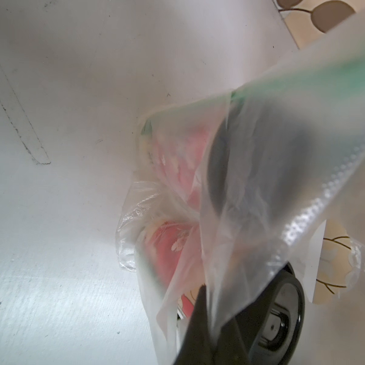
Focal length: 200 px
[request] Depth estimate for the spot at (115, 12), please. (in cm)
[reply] 24.2 cm
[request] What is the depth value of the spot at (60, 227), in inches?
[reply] 8.9 in
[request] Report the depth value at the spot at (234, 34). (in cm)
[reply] 34.3 cm
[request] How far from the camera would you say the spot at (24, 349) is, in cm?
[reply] 21.6 cm
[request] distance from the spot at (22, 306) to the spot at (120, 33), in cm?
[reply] 28.0 cm
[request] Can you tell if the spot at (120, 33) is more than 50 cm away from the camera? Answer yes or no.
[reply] no
